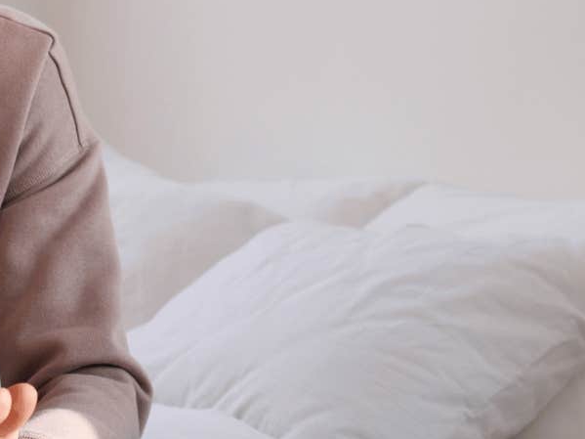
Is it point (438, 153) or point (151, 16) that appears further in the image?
point (151, 16)

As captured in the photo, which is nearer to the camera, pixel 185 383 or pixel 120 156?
pixel 185 383

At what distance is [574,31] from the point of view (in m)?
2.00

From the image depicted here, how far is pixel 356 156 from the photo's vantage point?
2417mm

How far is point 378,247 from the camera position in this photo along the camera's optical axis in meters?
1.78

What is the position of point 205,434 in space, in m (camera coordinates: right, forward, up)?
(-0.08, 1.48, -0.19)

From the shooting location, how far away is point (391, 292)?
5.53ft

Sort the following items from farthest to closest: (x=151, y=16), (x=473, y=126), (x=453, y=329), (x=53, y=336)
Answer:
(x=151, y=16) → (x=473, y=126) → (x=453, y=329) → (x=53, y=336)

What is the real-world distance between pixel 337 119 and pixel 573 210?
654 millimetres

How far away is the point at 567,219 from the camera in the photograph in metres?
1.85

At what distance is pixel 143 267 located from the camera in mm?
2080

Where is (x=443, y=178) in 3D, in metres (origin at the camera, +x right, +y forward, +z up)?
(0.20, 2.23, 0.05)

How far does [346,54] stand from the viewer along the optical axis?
243 cm

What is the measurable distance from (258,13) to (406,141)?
0.47 meters

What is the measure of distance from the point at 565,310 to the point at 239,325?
331mm

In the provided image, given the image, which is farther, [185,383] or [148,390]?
[185,383]

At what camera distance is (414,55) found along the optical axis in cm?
228

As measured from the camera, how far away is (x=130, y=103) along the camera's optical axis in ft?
10.2

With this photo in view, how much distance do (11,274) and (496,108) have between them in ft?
2.99

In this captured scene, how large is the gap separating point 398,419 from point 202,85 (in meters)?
1.36

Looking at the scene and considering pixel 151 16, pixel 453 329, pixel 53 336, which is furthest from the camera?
pixel 151 16

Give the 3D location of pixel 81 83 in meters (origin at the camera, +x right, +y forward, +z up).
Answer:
(-0.41, 3.27, 0.26)

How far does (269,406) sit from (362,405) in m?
0.09
